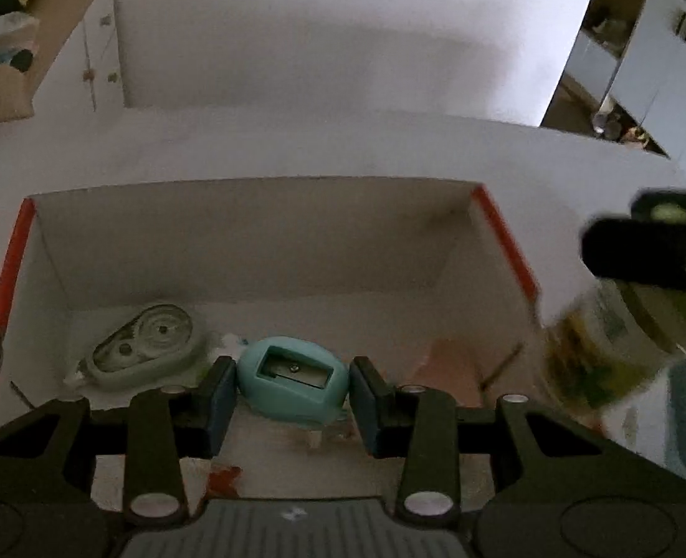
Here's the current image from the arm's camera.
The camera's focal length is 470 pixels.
How far into the scene is the spot at pixel (559, 105), counting from the camera? Roughly is fine. Spell it out.
=> Eight feet.
Can you tell if the spot at pixel (182, 192) is more than 2 feet away from the camera? Answer yes or no.
=> No.
From this vantage point, how far off is the spot at pixel (138, 80)? Roughly is fine. Spell it out.
=> Three feet.
For the spot at pixel (584, 39) and the spot at pixel (500, 227), which is farther from the camera?
=> The spot at pixel (584, 39).
Tell me the distance from the viewpoint to the spot at pixel (556, 105). Roughly is fine. Spell it out.
=> Eight feet.
Please compute the straight-line distance between the spot at pixel (559, 105) and the spot at pixel (138, 80). Roughly is fine. Spell it out.
=> Eight feet.
How far does the camera sit from the spot at pixel (574, 111)? Roughly is fine. Spell it out.
=> Eight feet.
Distance, the spot at pixel (556, 105) to the spot at pixel (182, 192)? Roughly is fine. Spell it out.
=> Nine feet.
